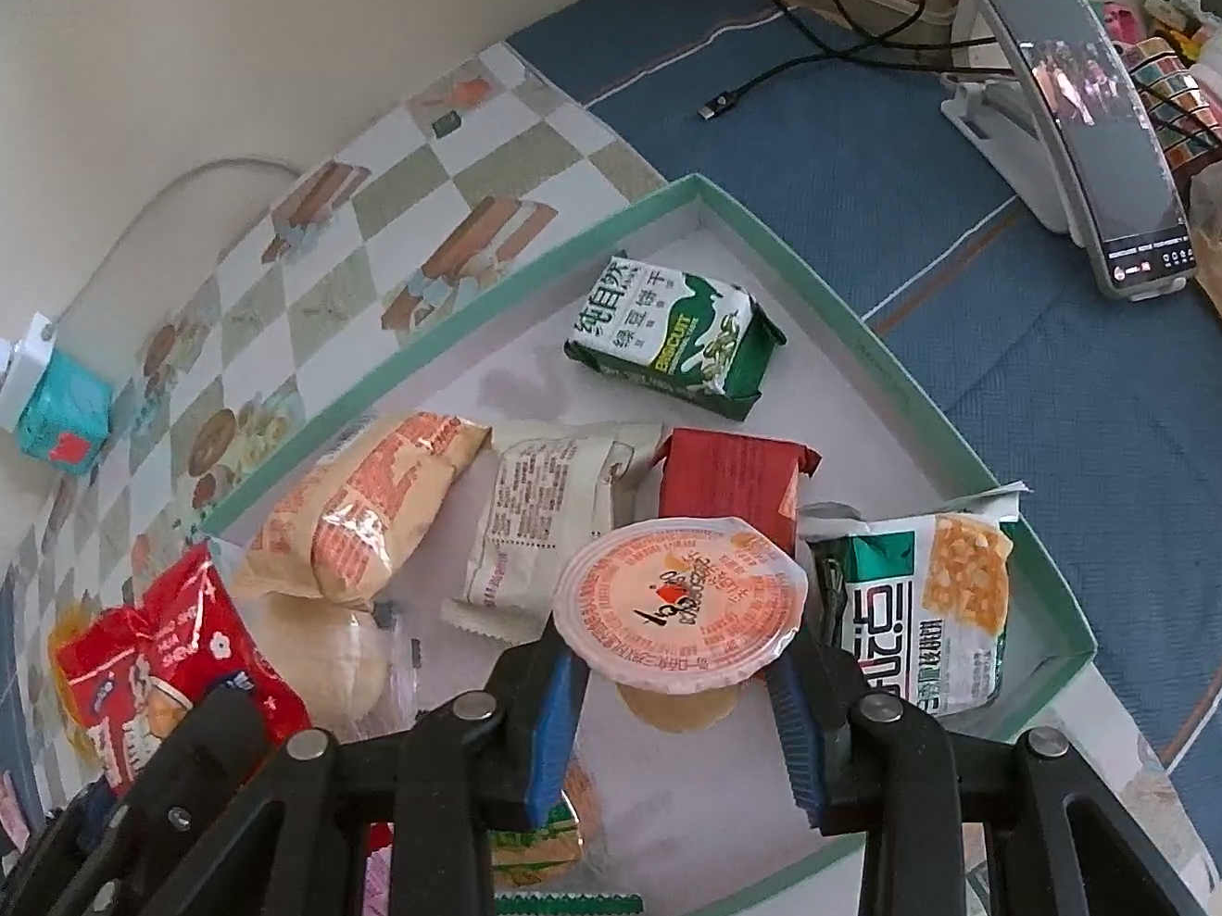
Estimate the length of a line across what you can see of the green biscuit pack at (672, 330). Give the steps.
Actual size ≈ 7.0 cm
Endpoints: (587, 300), (768, 364)
Size in the image = √((768 - 587)² + (364 - 300)²) = 192 px
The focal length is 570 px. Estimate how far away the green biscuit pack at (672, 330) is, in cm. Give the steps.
Depth = focal length · actual size / size in the image = 570 · 7.0 / 192 = 20.8 cm
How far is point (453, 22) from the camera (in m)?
0.337
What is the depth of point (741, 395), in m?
0.190
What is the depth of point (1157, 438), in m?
0.168
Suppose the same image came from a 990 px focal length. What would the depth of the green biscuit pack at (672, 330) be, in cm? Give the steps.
Depth = focal length · actual size / size in the image = 990 · 7.0 / 192 = 36.1 cm
